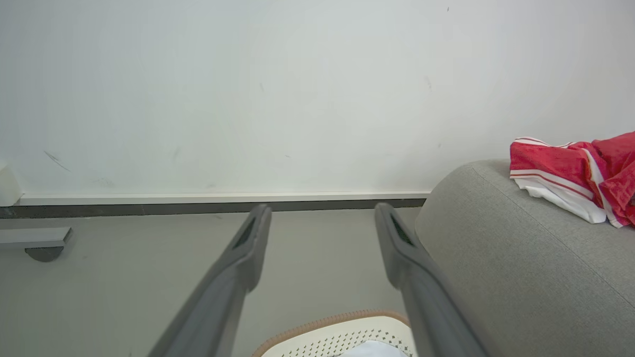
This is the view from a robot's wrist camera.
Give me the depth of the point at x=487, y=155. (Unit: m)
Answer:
0.912m
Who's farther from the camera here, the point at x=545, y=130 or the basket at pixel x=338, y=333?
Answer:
the point at x=545, y=130
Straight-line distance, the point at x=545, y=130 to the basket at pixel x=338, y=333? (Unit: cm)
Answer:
101.4cm
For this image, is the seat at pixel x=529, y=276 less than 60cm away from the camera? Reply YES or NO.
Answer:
YES
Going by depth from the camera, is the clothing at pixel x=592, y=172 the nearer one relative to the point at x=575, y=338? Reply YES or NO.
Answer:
NO
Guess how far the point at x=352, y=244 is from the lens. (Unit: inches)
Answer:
29.9in
